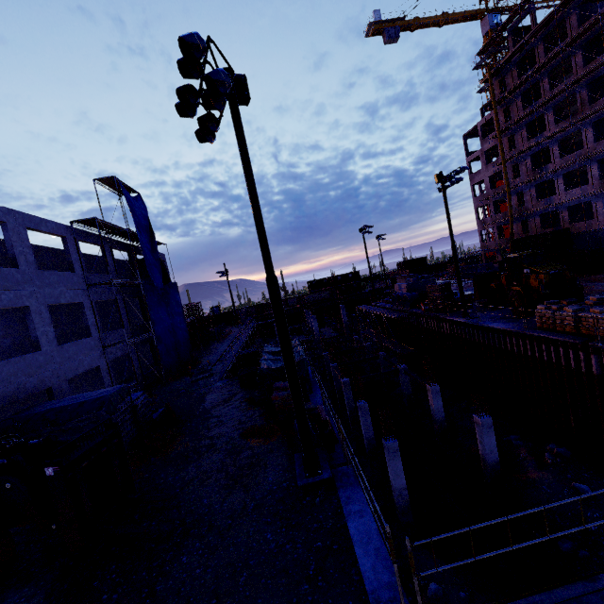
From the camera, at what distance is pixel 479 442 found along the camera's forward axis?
620 inches

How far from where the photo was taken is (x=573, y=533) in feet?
40.4

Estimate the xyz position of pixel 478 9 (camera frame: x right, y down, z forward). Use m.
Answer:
(32.41, -53.50, 55.31)

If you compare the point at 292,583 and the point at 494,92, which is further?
the point at 494,92

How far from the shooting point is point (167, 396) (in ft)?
64.3

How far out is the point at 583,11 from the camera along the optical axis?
32.4m

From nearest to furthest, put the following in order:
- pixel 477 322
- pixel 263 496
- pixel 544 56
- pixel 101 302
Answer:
1. pixel 263 496
2. pixel 477 322
3. pixel 101 302
4. pixel 544 56

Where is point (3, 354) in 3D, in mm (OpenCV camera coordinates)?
(-16675, 2924, 16859)

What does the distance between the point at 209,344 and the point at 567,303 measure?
3471 cm

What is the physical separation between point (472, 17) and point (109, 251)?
75.5 meters

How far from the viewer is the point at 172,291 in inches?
1144

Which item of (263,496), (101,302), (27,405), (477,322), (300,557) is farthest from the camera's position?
(101,302)

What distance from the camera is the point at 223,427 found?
43.0ft

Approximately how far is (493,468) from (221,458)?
1380 cm

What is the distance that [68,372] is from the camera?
15.9 meters

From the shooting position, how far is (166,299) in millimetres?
27219

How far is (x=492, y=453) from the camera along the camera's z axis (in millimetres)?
15406

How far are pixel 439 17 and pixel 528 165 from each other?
36.3 m

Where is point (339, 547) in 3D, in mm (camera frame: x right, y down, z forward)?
(767, 5056, 6211)

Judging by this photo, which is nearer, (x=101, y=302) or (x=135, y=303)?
(x=101, y=302)

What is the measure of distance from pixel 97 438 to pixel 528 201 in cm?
5354

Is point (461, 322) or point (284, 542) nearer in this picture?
point (284, 542)

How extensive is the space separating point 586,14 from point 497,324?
1529 inches
